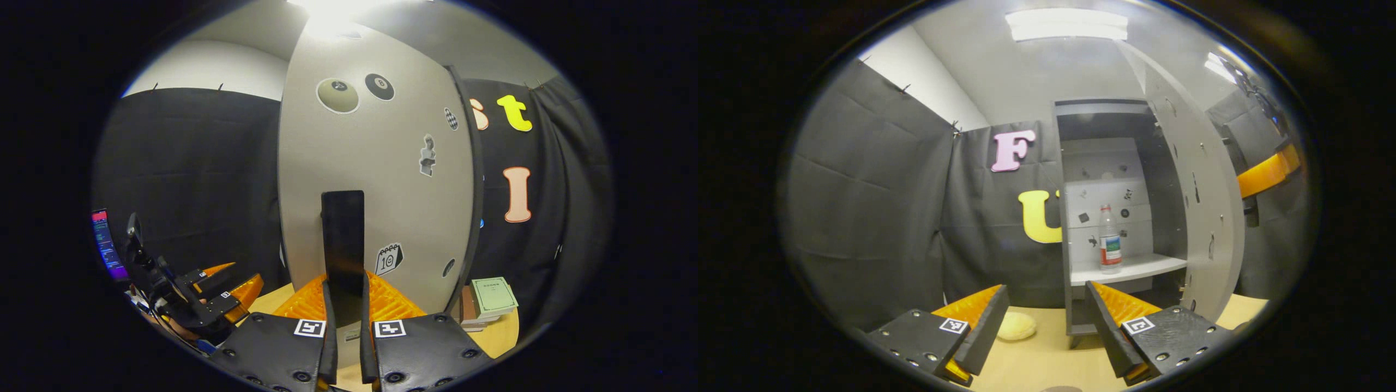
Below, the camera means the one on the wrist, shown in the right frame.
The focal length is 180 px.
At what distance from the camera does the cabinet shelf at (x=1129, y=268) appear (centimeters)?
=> Roughly 47.5 cm
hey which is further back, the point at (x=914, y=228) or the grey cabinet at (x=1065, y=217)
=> The point at (x=914, y=228)
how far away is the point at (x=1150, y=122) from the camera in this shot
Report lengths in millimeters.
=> Roughly 540 mm
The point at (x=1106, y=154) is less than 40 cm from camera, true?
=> No
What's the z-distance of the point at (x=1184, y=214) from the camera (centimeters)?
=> Roughly 40.1 cm
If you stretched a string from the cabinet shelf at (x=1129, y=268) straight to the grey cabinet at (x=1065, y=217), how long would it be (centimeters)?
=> Roughly 30.4 cm
